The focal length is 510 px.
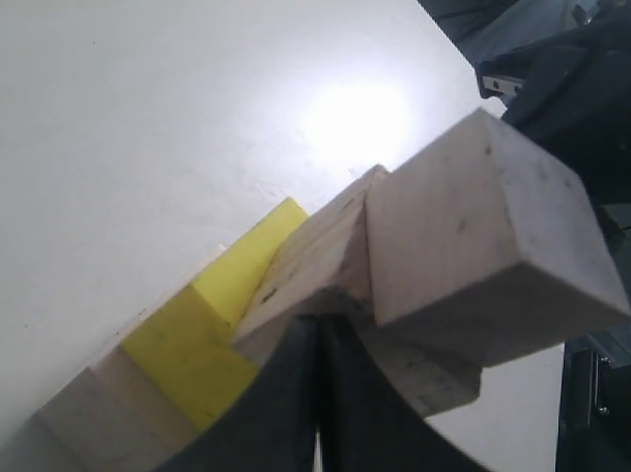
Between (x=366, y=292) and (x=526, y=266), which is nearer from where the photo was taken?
(x=526, y=266)

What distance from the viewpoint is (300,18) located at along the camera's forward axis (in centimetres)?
54.4

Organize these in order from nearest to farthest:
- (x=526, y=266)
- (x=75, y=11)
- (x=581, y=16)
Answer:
1. (x=526, y=266)
2. (x=75, y=11)
3. (x=581, y=16)

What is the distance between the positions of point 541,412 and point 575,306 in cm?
44.6

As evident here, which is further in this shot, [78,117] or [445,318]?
[78,117]

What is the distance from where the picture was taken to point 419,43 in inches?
28.48

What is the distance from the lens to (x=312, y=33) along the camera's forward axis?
1.788 ft

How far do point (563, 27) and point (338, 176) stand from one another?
1.642m

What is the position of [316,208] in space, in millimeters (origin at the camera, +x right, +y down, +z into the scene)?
(1, -23, 418)

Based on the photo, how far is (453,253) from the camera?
0.334 feet

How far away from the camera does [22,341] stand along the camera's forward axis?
24.3 centimetres

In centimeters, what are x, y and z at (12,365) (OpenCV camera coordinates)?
(-13.7, 5.9, 23.6)

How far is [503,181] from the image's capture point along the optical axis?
10.0 cm

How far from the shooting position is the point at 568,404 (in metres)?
0.521

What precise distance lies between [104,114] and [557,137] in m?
0.271

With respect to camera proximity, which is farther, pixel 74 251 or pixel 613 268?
pixel 74 251

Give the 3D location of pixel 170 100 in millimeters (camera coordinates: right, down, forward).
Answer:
(-106, -99, 370)

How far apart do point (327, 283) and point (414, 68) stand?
620 mm

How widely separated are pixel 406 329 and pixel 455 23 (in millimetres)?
2613

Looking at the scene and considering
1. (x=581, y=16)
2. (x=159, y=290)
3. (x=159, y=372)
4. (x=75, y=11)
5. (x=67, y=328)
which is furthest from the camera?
(x=581, y=16)

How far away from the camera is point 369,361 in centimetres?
9.5

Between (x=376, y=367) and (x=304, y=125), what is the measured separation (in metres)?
0.388

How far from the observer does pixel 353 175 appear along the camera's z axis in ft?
1.552
